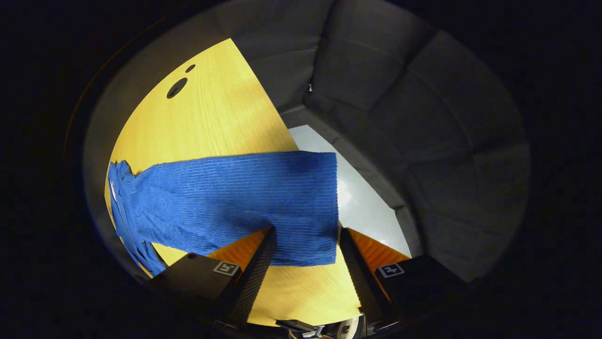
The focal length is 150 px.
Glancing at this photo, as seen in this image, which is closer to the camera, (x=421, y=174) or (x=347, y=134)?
(x=421, y=174)

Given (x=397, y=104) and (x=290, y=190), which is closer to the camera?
(x=290, y=190)

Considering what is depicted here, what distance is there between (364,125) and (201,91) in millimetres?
613

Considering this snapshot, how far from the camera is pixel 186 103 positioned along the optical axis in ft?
0.441

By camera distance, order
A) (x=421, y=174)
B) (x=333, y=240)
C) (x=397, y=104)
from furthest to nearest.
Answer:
(x=421, y=174) → (x=397, y=104) → (x=333, y=240)

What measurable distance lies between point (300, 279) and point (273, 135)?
17.7 cm

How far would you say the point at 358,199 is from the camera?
75.3cm

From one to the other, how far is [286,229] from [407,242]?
0.993 meters

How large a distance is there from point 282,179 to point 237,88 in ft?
0.420

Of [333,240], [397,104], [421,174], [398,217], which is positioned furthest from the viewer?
[398,217]

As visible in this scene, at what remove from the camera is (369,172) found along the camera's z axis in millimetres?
719

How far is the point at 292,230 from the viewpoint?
0.124m

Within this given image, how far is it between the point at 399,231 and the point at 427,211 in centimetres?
29.0

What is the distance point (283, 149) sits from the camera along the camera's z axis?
131 mm

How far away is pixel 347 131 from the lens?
26.88 inches

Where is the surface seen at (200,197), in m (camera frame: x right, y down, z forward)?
(-0.106, 0.029, 0.130)

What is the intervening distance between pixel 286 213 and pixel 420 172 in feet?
2.042

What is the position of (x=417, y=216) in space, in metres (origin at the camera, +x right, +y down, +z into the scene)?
(0.589, 0.249, 0.572)

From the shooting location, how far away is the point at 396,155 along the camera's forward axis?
0.553 m

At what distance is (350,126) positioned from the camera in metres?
0.651

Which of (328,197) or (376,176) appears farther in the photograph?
(376,176)

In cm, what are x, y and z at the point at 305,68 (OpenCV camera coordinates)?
(1.3, -45.1, 44.3)

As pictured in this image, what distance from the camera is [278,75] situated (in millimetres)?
440
